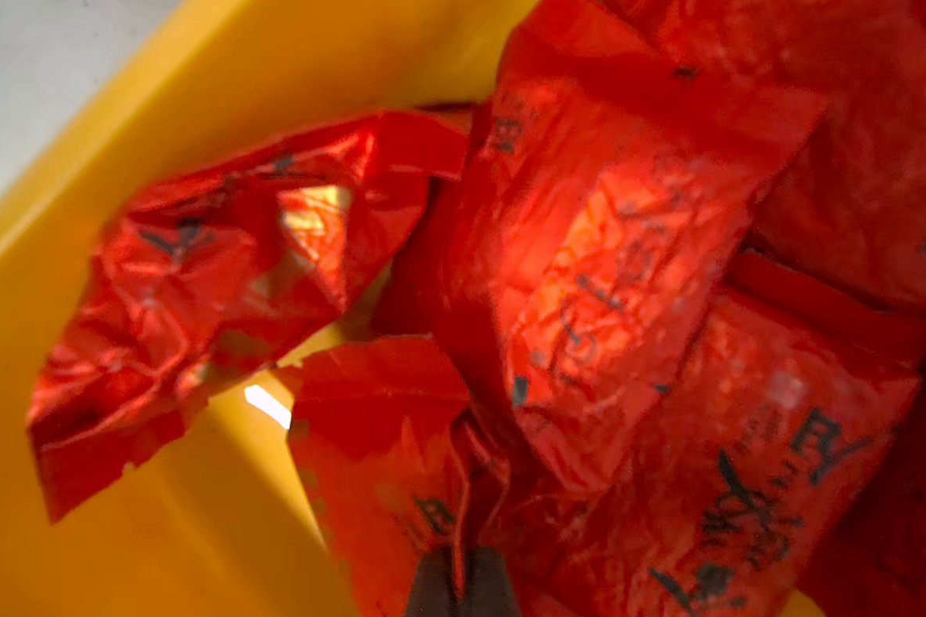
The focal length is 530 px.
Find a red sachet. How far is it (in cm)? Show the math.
Location: (246, 247)
Edges: (28, 414), (424, 115)
Apparent size = √((424 − 28)² + (414 − 115)²) = 496 px
True size ≈ 7.6 cm
Depth = focal length × true size / apparent size = 530 × 7.6 / 496 = 8.1 cm
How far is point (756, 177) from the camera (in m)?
0.08
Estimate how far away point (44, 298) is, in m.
0.08
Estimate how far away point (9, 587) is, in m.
0.10
